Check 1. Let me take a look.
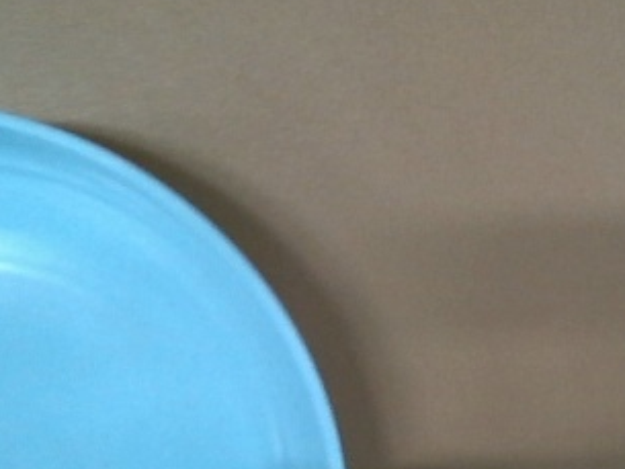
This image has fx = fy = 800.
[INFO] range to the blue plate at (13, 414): 0.222 m
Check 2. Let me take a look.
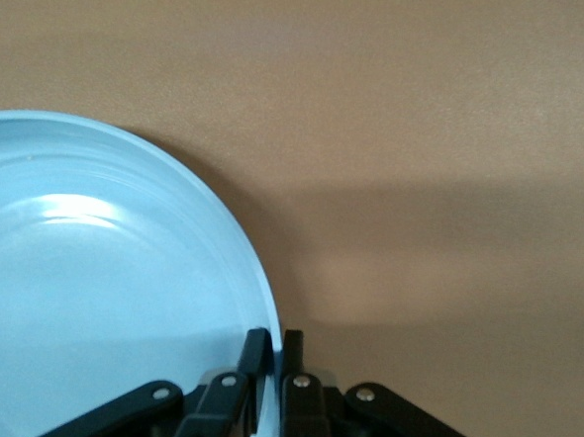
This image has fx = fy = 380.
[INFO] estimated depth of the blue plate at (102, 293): 0.166 m
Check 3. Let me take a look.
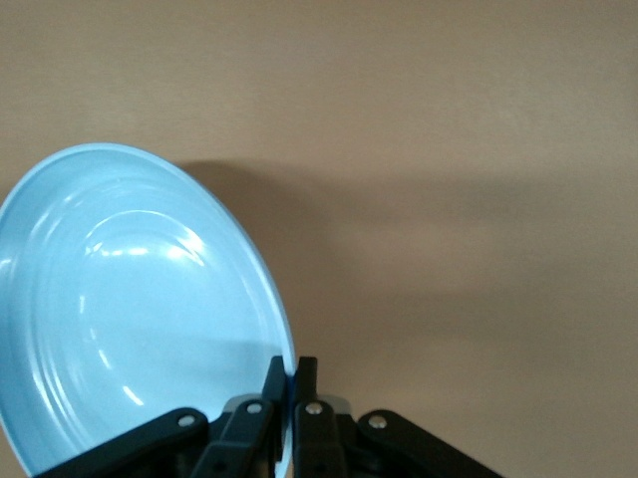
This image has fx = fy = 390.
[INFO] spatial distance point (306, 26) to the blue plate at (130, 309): 0.188 m
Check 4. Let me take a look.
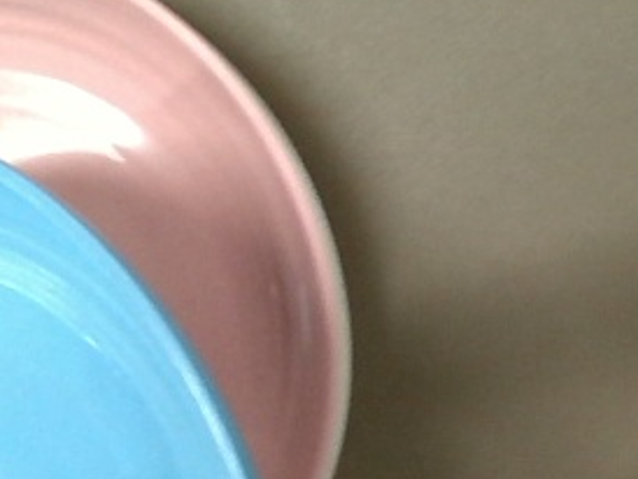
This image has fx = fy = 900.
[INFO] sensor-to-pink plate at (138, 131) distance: 0.239 m
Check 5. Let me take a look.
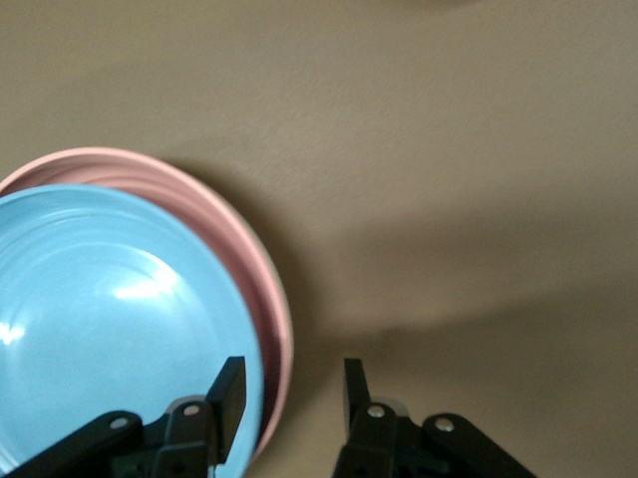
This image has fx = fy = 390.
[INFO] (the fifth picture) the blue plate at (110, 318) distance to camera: 0.221 m
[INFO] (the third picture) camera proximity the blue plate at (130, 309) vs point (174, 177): point (174, 177)
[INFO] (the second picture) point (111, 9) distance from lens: 0.158 m
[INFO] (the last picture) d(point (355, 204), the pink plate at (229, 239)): 0.070 m
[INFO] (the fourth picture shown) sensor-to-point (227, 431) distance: 0.136 m
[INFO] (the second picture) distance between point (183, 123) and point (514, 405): 0.197 m
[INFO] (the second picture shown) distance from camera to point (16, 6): 0.158 m
